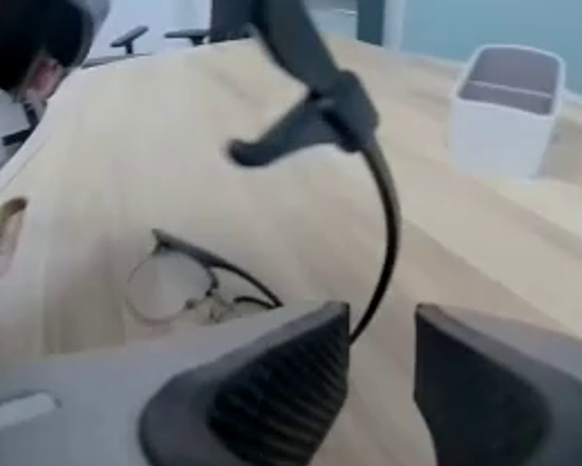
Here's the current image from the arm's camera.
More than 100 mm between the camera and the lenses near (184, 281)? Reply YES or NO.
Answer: YES
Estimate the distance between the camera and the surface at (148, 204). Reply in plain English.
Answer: The surface at (148, 204) lies at roughly 286 mm from the camera.
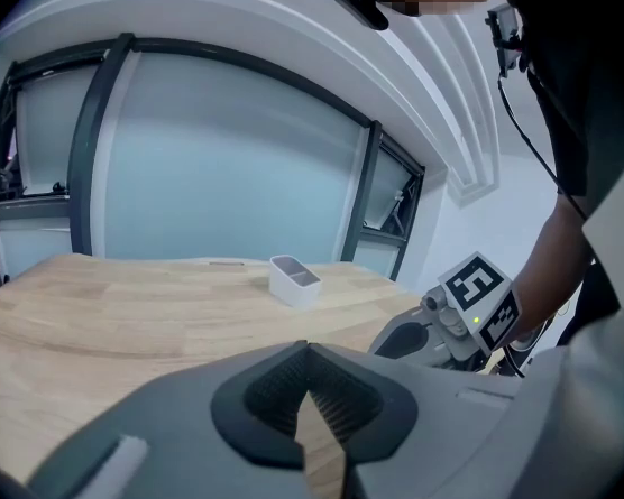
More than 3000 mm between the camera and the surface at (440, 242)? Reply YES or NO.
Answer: NO
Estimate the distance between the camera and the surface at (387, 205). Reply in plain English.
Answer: The surface at (387, 205) lies at roughly 1878 mm from the camera.
